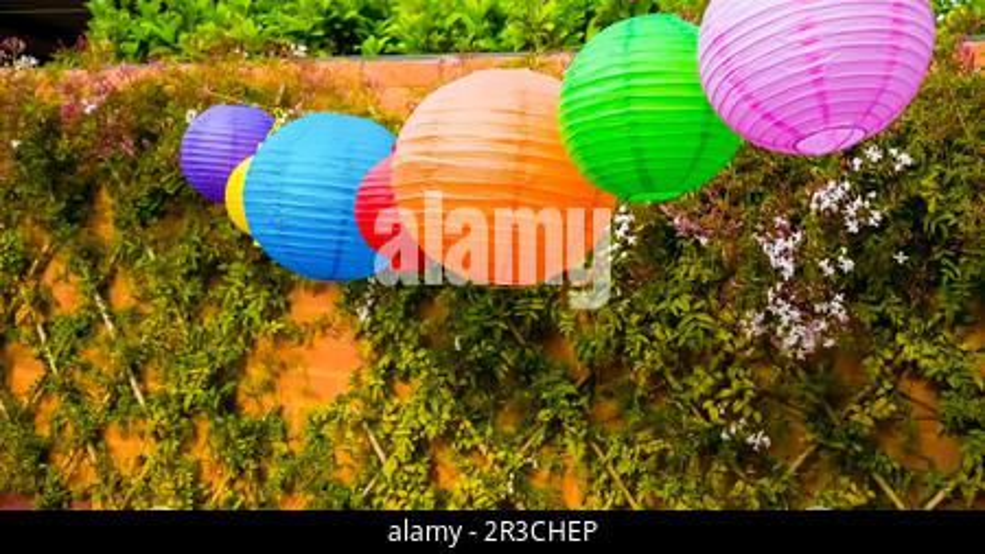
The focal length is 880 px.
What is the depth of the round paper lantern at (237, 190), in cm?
294.7
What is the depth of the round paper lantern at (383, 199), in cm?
237.3
